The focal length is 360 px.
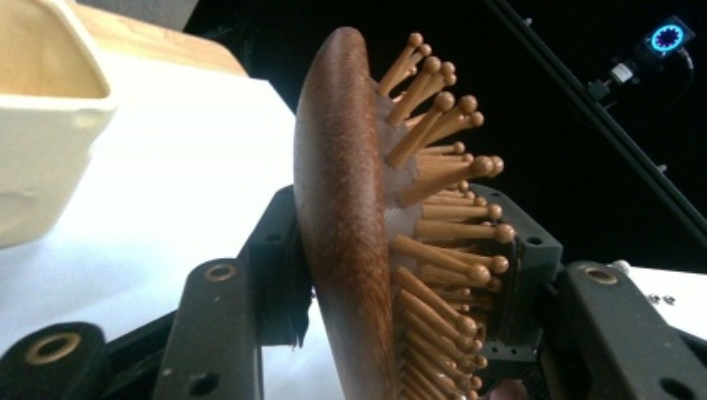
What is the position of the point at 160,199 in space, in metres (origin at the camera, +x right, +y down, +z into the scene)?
(-0.149, -0.001, 0.279)

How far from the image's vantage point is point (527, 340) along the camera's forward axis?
83 millimetres

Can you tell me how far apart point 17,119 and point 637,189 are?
3.572ft

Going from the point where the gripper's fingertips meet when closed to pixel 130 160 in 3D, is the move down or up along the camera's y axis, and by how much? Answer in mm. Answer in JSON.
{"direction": "up", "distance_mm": 38}

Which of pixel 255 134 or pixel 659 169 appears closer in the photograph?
pixel 255 134

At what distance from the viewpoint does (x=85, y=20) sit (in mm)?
367

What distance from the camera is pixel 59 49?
0.174m

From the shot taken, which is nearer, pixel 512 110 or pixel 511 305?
pixel 511 305

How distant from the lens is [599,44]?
87.6cm

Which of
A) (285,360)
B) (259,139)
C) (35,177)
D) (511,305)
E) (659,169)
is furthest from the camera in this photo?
(659,169)

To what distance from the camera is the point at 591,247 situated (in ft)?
3.084

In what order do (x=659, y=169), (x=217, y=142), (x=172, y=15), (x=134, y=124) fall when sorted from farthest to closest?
(x=172, y=15) → (x=659, y=169) → (x=217, y=142) → (x=134, y=124)

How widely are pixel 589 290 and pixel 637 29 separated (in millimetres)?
1071

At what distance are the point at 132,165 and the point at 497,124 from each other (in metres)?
0.945

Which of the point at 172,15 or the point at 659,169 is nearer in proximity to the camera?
the point at 659,169

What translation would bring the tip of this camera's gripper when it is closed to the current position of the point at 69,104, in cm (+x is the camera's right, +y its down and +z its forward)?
(-12.0, -4.5, 2.6)

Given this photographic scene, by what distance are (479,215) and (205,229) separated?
0.831 ft

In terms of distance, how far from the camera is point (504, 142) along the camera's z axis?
1.004 m

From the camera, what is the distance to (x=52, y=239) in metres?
0.209

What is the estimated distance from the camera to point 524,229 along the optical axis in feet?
0.270

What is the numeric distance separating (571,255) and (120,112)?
3.440 ft

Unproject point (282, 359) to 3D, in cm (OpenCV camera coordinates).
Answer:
(-5.3, 11.8, 26.7)

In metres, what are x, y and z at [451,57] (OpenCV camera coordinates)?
(0.282, -0.414, 1.044)

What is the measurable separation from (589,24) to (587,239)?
1.767 feet

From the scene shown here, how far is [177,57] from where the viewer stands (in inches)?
17.32

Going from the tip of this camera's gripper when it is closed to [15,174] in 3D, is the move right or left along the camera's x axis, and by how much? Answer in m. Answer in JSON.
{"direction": "left", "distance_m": 0.149}

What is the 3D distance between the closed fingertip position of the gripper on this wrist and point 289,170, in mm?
327
